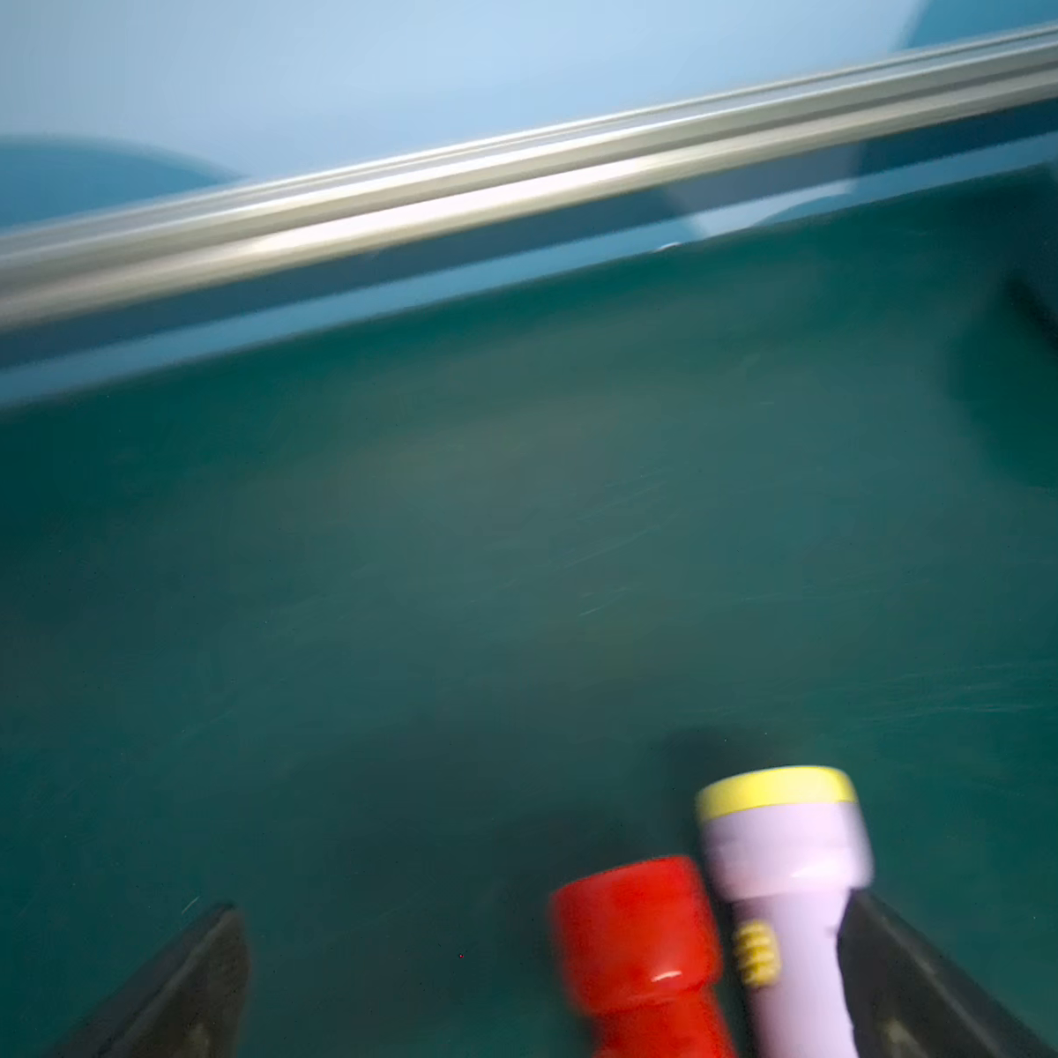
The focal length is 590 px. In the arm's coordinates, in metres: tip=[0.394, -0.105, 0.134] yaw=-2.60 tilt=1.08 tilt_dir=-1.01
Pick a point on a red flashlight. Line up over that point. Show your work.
Red flashlight: at (633, 916)
Spot straight below the gripper: (552, 943)
Error right in the image ≈ 0.022 m
Error up in the image ≈ 0.004 m
Image right, in the arm's axes = (cos(yaw), sin(yaw)) = (cos(-2.60), sin(-2.60)) = (-0.857, -0.516)
Image up, in the arm's axes = (-sin(yaw), cos(yaw)) = (0.516, -0.857)
Move = error right * image right + error up * image up = 0.022 * (-0.857, -0.516) + 0.004 * (0.516, -0.857) = (-0.017, -0.015) m
New position = tip + move = (0.394, -0.105) + (-0.017, -0.015) = (0.377, -0.120) m
Distance to move = sqrt((-0.017)^2 + (-0.015)^2) = 0.023 m
Lined up to begin with (within 0.02 m)? 0.023 >= 0.02, so no
